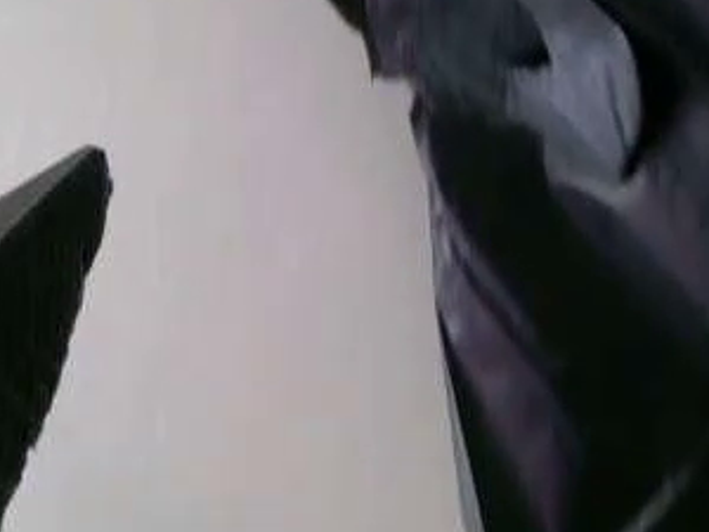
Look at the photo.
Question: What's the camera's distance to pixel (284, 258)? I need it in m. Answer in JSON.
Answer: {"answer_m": 0.281}

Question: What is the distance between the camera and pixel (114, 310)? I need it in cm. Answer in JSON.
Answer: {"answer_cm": 34.9}

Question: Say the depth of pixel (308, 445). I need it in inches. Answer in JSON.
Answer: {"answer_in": 12.4}

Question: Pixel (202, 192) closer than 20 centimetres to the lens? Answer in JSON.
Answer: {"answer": false}

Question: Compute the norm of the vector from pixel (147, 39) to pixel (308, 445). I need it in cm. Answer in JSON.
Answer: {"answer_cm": 13.5}

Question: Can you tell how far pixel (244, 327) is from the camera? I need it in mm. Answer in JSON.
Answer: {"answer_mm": 308}

